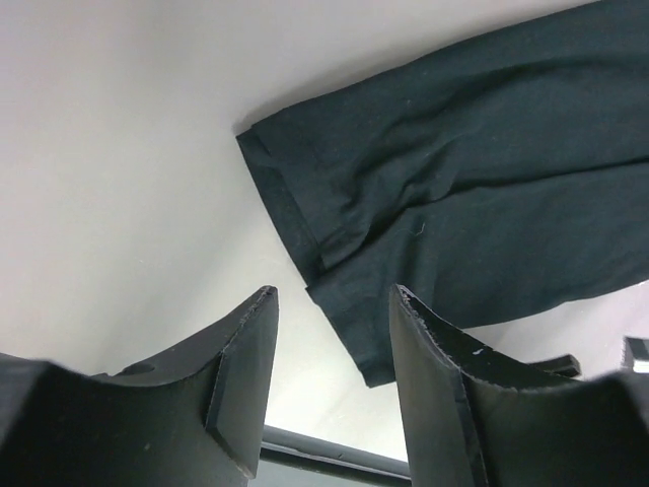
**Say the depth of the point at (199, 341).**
That's 92 mm.

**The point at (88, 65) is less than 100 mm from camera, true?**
No

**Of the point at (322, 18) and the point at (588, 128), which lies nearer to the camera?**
The point at (322, 18) is in front.

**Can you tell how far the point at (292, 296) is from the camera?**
About 296 mm.

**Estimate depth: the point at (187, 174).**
Roughly 235 mm.

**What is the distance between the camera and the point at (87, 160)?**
Looks like 219 mm.

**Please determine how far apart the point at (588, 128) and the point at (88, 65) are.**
The distance is about 323 mm.

